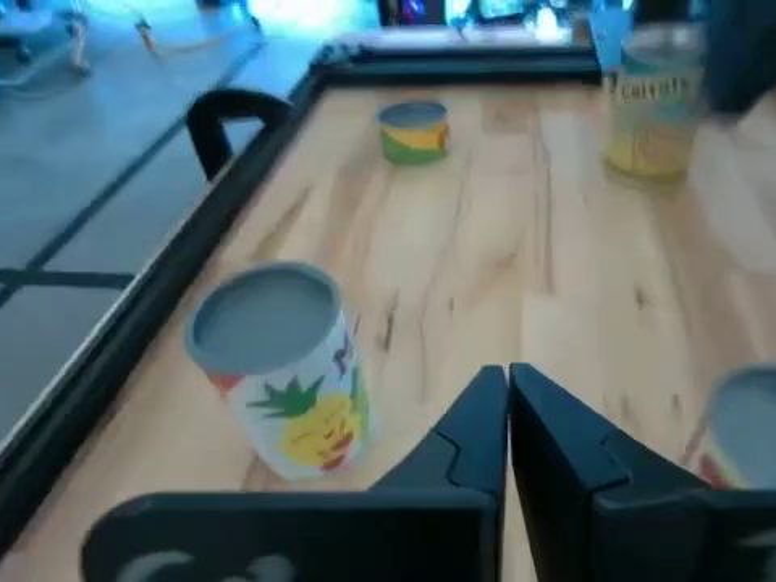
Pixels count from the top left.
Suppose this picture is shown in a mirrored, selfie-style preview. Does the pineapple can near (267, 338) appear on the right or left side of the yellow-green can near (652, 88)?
right

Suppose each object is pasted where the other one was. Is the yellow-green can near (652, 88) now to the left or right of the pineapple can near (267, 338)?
left

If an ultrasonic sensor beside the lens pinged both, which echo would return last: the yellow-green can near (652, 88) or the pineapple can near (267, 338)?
the yellow-green can

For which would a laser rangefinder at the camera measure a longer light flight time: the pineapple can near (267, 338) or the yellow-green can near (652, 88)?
the yellow-green can

